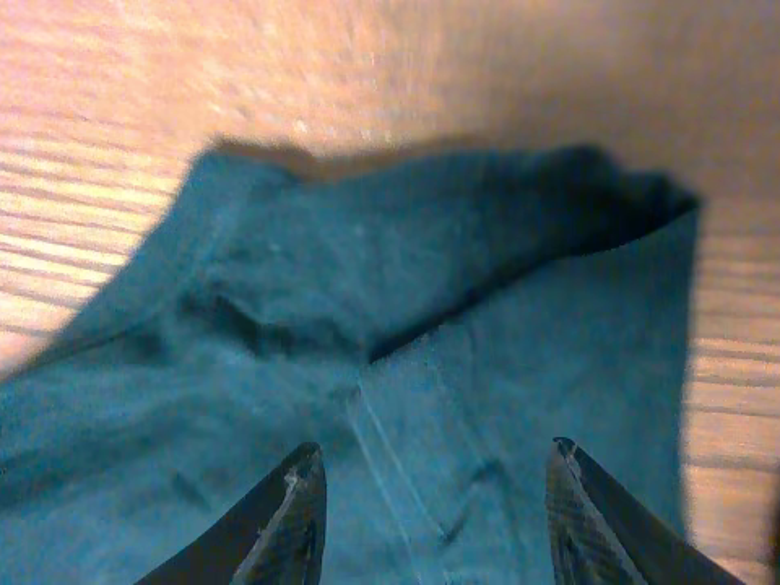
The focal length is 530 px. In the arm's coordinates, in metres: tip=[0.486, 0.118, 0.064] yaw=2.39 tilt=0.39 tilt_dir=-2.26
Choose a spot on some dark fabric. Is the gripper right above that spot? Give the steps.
Dark fabric: at (416, 316)
Where the gripper would land: (439, 390)
Error right in the image ≈ -0.007 m
Error up in the image ≈ 0.024 m
Image right, in the arm's axes = (cos(yaw), sin(yaw)) = (cos(2.39), sin(2.39)) = (-0.731, 0.683)
Image up, in the arm's axes = (-sin(yaw), cos(yaw)) = (-0.683, -0.731)
Move = error right * image right + error up * image up = -0.007 * (-0.731, 0.683) + 0.024 * (-0.683, -0.731) = (-0.011, -0.022) m
Target = tip + move = (0.486, 0.118) + (-0.011, -0.022) = (0.475, 0.096) m
Length of the move = sqrt((-0.011)^2 + (-0.022)^2) = 0.025 m
Lined up (within 0.02 m)? 0.025 >= 0.02, so no
